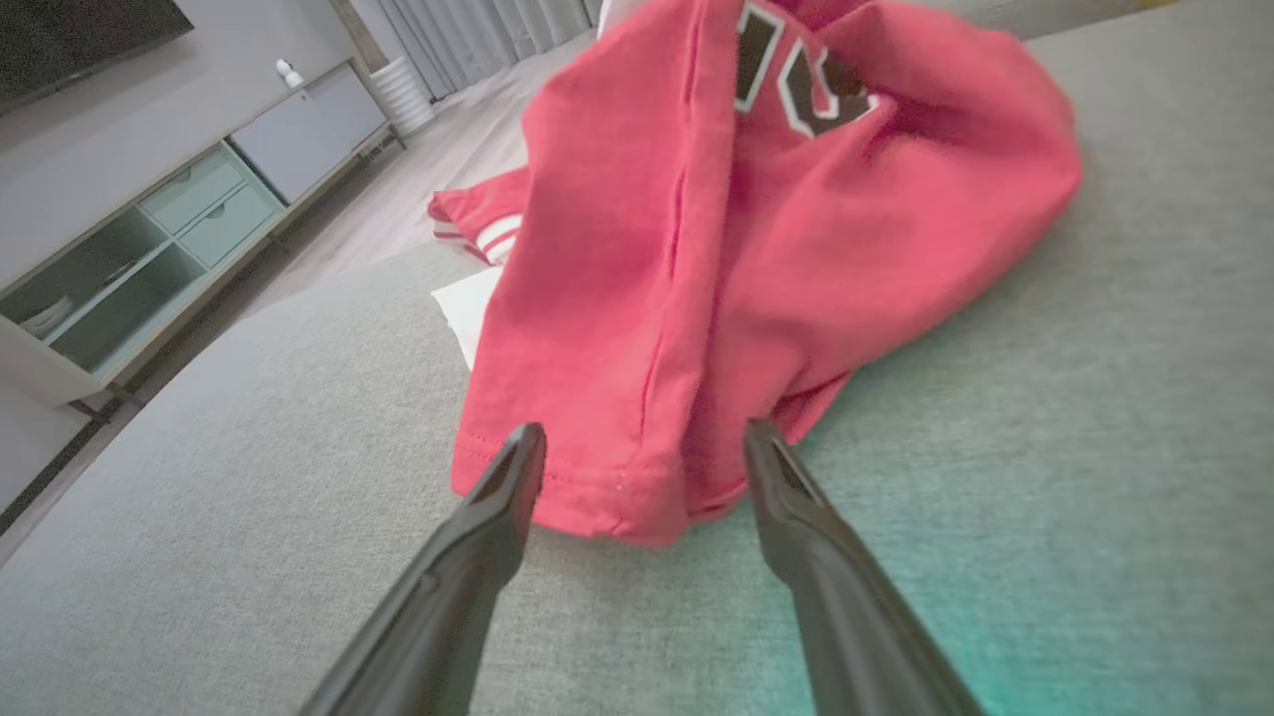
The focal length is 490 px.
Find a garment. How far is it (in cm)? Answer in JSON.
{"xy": [697, 250], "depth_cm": 11.5}
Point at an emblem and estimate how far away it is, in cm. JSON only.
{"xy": [797, 81], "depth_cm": 15.5}
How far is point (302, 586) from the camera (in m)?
0.169
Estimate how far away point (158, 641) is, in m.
0.184
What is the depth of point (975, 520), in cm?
10.0
